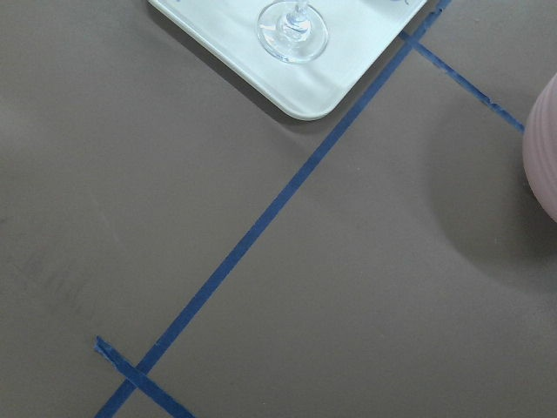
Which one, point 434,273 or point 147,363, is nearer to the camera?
point 147,363

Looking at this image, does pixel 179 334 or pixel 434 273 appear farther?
pixel 434 273

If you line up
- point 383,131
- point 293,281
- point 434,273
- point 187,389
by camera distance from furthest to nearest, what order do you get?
point 383,131 → point 434,273 → point 293,281 → point 187,389

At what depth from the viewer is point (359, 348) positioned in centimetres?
32.9

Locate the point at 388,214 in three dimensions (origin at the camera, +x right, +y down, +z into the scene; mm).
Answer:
(98, 3, 363)

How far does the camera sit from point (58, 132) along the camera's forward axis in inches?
13.17

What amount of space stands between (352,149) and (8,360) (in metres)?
0.321

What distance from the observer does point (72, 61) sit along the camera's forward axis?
1.155 ft

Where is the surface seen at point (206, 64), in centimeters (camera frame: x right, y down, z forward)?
(-6.6, -13.5, 37.2)

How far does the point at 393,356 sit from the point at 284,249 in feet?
0.412

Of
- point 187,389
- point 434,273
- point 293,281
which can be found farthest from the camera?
point 434,273

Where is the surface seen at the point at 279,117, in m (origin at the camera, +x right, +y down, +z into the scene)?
(0.001, -0.085, 0.370)

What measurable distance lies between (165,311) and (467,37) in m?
0.409

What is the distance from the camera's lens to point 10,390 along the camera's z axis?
0.928ft

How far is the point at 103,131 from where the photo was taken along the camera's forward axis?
0.341 meters

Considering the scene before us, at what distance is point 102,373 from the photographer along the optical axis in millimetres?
295

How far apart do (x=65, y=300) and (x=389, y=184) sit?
0.935 feet

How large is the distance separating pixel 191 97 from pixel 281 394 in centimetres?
25.9

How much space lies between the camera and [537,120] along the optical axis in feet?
1.107

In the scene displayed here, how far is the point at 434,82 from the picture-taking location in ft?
1.342

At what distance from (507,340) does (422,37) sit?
305 millimetres

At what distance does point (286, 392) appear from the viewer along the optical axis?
1.023 ft
